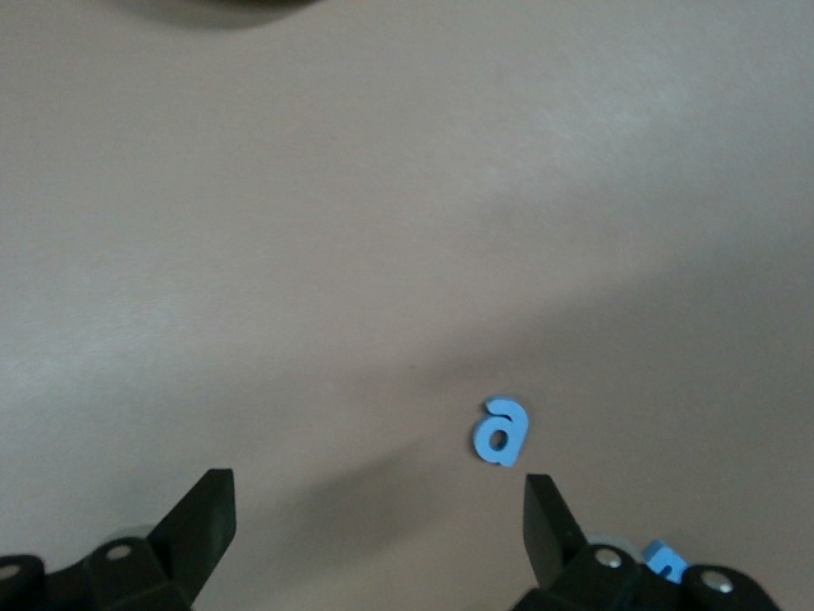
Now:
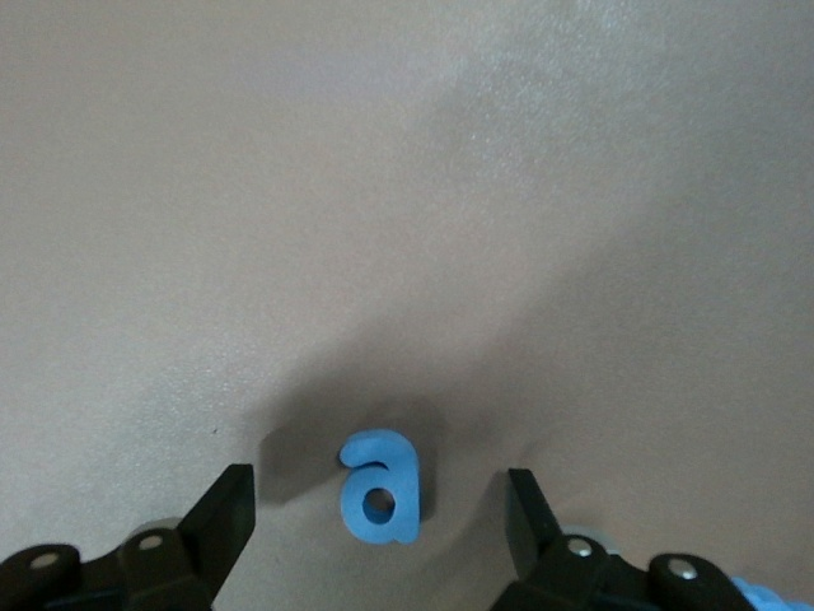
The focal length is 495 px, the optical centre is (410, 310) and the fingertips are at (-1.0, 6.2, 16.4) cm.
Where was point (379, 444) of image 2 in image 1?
[510, 405]
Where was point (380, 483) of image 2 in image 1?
[504, 428]
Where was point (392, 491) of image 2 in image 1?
[508, 434]
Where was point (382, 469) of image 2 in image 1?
[508, 420]
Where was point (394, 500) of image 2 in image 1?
[508, 440]
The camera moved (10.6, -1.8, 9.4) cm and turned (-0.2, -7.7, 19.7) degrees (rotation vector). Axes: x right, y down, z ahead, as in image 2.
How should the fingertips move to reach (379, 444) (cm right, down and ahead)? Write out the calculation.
Match in image 1: (510, 405)
Lens distortion: small
Corrected for the turn = (510, 405) rotated by (0.2, 7.7, -19.7) degrees = (608, 355)
Shift in x = 608 − 379 = 229 px
Pixels from centre = 608 − 410 = 198 px
Depth = (focal length × move right − pixels from centre × move ahead) / shift = (495 × 10.6 − 198 × 9.4) / 229 = (5247 − 1861.2) / 229 = 3385.8 / 229 = 14.8 cm
Right of the camera = (x − centre x) × depth / focal length = (379 − 410) × 14.8 / 495 = -0.9 cm
Down from the camera = (y − centre y) × depth / focal length = (444 − 310) × 14.8 / 495 = 4.0 cm
From the fingertips = (right, down, depth) − fingertips = (-0.9, 4.0, 14.8) − (-1.0, 6.2, 16.4) = (0.1, -2.2, -1.6) cm
Between the fingers? no
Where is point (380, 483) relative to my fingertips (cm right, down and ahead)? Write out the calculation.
Match in image 1: (504, 428)
Lens distortion: small
Corrected for the turn = (504, 428) rotated by (0.2, 7.7, -19.7) degrees = (610, 379)
Shift in x = 610 − 380 = 230 px
Pixels from centre = 610 − 410 = 200 px
Depth = (focal length × move right − pixels from centre × move ahead) / shift = (495 × 10.6 − 200 × 9.4) / 230 = (5247 − 1880) / 230 = 3367 / 230 = 14.6 cm
Right of the camera = (x − centre x) × depth / focal length = (380 − 410) × 14.6 / 495 = -0.9 cm
Down from the camera = (y − centre y) × depth / focal length = (483 − 310) × 14.6 / 495 = 5.1 cm
From the fingertips = (right, down, depth) − fingertips = (-0.9, 5.1, 14.6) − (-1.0, 6.2, 16.4) = (0.1, -1.1, -1.8) cm
Between the fingers? maybe
